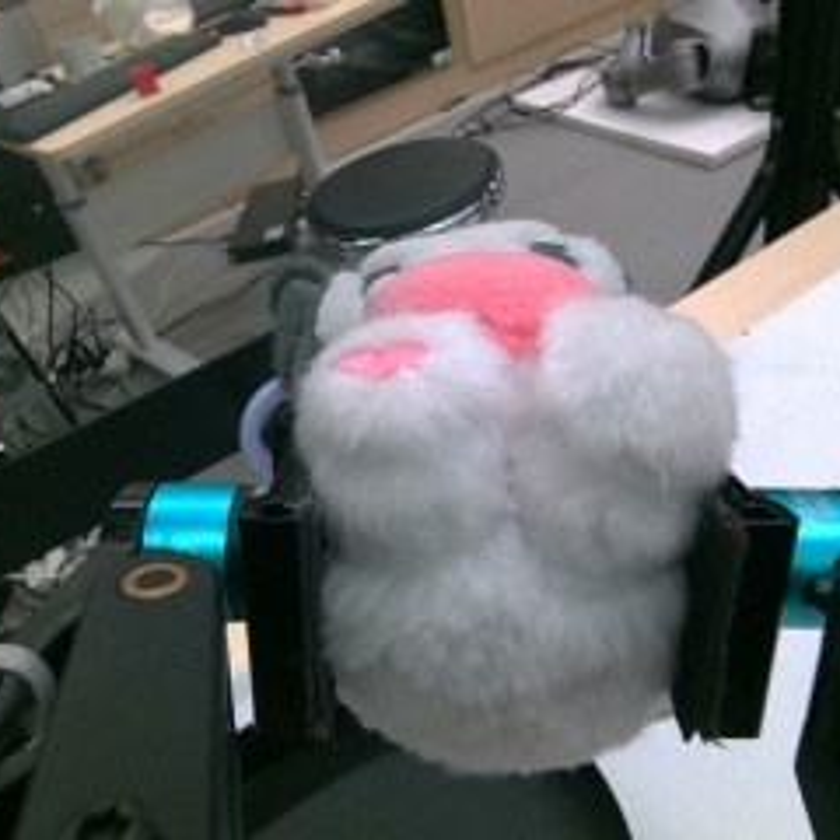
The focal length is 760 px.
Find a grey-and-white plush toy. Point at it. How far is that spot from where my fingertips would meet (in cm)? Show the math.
Where the fingertips would meet: at (474, 469), depth ~ 11.4 cm
Grey-and-white plush toy: at (509, 509), depth ~ 7.4 cm
Ahead = object depth - fingertip depth = 7.4 - 11.4 = -4.0 cm
Right of the fingertips ~ 0.0 cm
Down from the fingertips ~ 0.1 cm
Distance = sqrt(ahead**2 + right**2 + down**2) = sqrt((-4.0)**2 + 0.0**2 + 0.1**2) = 4.0 cm
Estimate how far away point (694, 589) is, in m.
0.08
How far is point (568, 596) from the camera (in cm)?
7.3
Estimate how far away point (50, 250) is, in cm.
246.7
